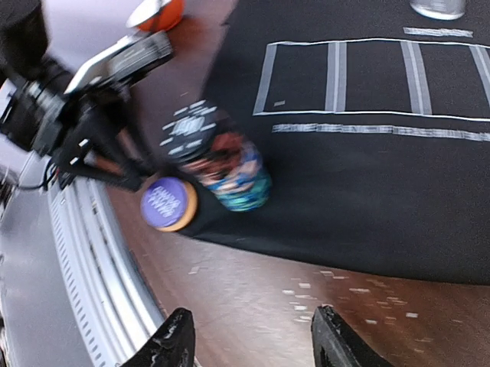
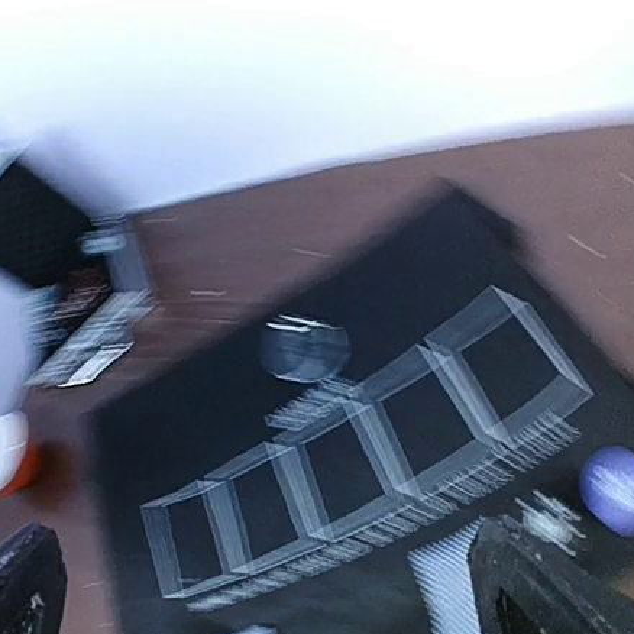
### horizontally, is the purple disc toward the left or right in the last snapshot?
Right.

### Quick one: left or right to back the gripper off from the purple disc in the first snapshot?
Right.

